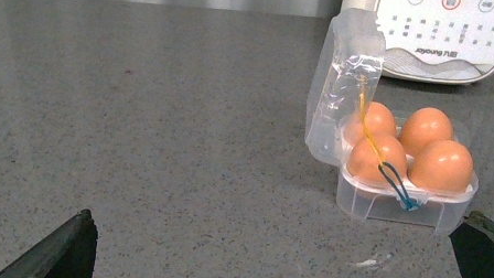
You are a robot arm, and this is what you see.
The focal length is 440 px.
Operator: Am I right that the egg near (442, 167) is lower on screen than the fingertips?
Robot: No.
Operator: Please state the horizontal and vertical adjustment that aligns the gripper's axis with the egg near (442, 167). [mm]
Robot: The gripper should go 137 mm to the right and 104 mm down.
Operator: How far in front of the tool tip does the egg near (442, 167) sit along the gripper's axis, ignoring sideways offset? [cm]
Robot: About 17.7 cm along the axis.
